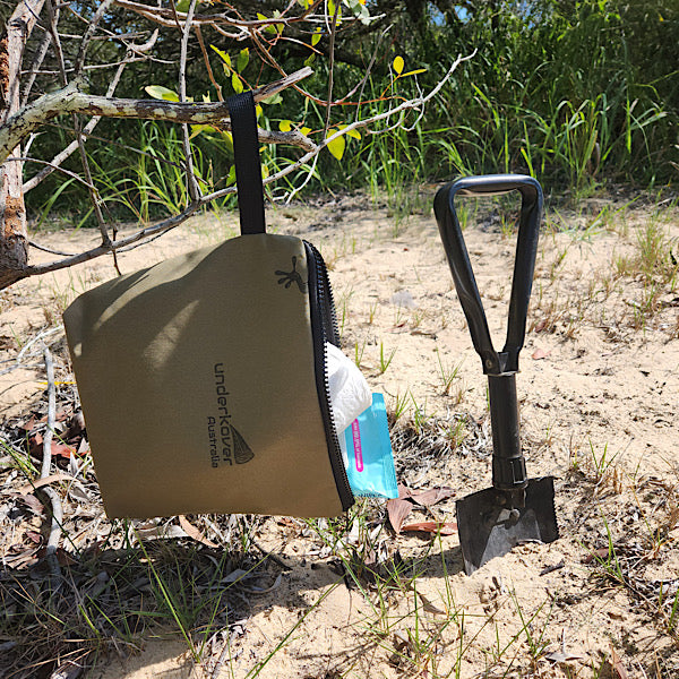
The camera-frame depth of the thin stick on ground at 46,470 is 1258 mm.
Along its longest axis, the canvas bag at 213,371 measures 434 mm.
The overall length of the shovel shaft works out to 132 mm.
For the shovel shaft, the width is 30 mm.
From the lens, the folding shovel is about 1132 mm away.
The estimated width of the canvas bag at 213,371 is 265 mm.
